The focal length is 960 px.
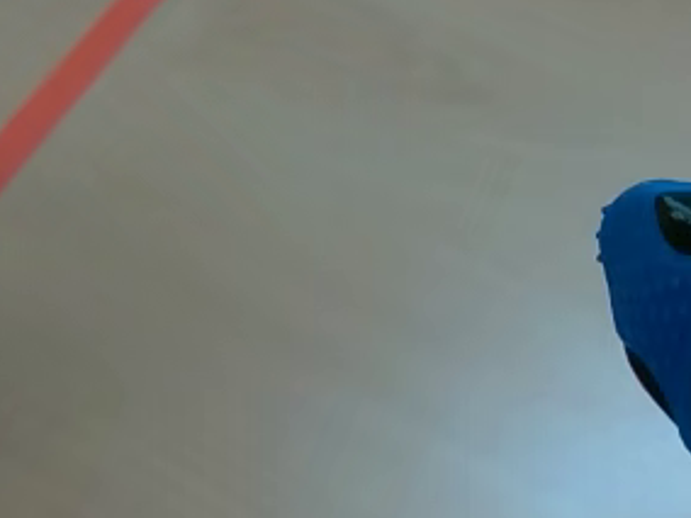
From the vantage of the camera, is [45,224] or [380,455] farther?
[45,224]

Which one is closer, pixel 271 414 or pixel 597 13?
pixel 271 414

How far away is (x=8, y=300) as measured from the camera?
0.359 m

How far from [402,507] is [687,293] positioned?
0.241m

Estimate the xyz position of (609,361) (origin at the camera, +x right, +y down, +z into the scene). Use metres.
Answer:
(0.096, 0.037, 0.354)

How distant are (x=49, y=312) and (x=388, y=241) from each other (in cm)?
13.2

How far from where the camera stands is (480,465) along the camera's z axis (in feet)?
1.092

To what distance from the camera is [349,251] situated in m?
0.374

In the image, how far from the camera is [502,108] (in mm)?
412

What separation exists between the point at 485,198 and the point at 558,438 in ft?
0.333

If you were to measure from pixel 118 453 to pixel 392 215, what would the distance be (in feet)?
0.457

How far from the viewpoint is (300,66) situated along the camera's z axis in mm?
421

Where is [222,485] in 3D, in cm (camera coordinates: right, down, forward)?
(-4.2, 7.6, 32.6)

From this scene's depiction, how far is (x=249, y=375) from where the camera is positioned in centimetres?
34.7

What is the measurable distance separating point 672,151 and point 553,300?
0.092m

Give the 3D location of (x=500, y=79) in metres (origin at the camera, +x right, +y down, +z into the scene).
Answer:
(0.068, -0.080, 0.420)

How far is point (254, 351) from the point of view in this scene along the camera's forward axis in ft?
1.152

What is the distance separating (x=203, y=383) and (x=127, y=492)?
4.6 cm

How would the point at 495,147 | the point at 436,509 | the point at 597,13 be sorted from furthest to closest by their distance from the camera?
1. the point at 597,13
2. the point at 495,147
3. the point at 436,509

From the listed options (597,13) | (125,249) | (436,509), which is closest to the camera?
(436,509)

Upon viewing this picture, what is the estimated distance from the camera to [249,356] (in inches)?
13.81

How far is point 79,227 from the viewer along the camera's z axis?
37.6 cm
